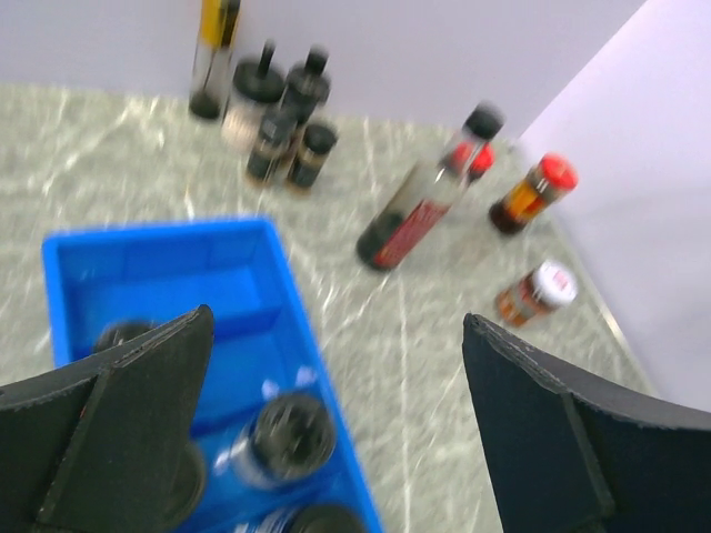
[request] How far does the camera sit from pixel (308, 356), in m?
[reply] 0.396 meters
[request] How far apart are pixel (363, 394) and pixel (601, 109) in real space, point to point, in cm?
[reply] 68.0 centimeters
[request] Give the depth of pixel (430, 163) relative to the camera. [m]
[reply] 0.454 meters
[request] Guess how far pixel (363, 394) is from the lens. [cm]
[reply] 48.5 centimeters
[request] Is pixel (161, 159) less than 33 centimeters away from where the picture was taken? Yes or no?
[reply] no
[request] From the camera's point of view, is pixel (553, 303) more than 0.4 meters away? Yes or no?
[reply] yes
